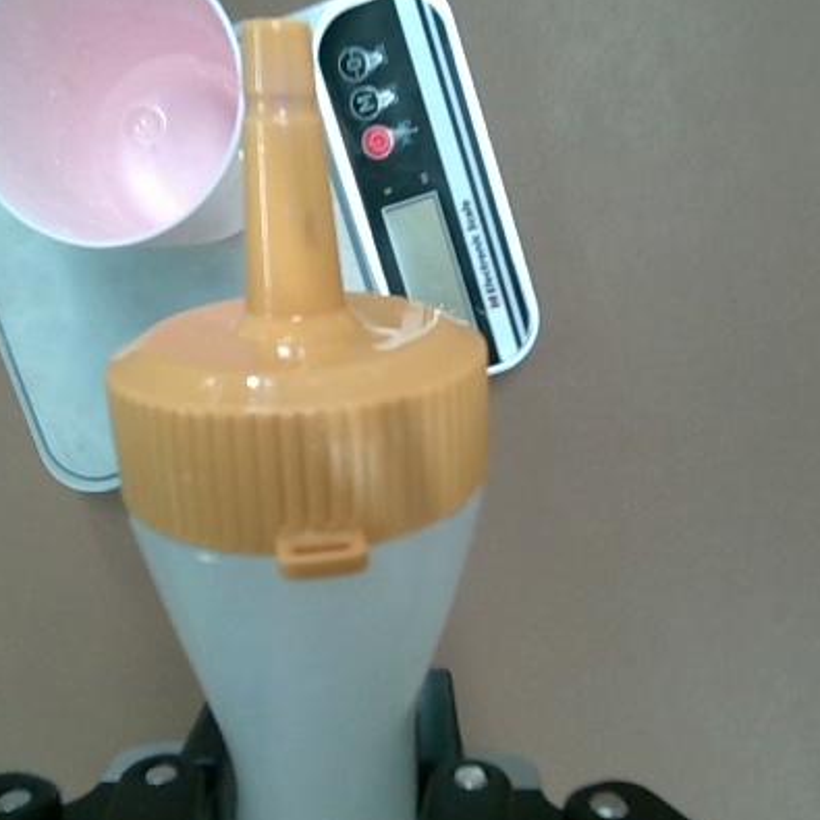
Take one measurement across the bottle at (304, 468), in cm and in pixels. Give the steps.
True span ≈ 4.7 cm
Edge pixels: (121, 468), (484, 468)
Span in pixels = 484 − 121 = 363 px
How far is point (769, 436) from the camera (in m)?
0.322
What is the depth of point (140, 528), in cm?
10.4
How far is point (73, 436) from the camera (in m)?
0.309
